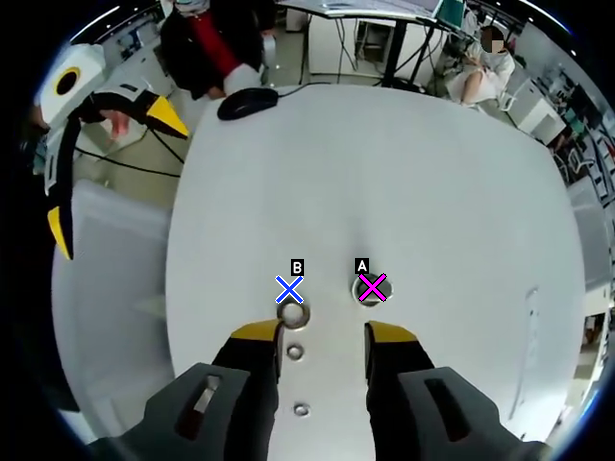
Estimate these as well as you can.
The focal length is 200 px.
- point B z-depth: 21.2 cm.
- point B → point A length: 9.3 cm.
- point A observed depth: 15.6 cm.
